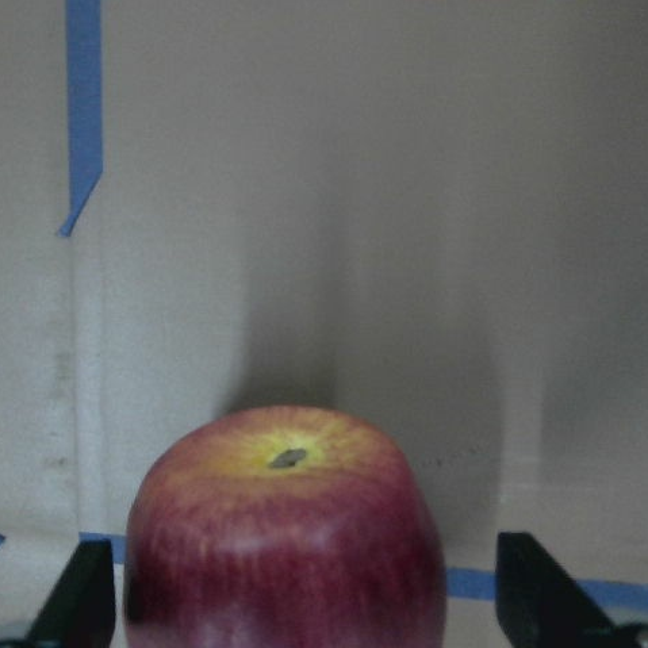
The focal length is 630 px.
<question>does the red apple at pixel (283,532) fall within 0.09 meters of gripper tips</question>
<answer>yes</answer>
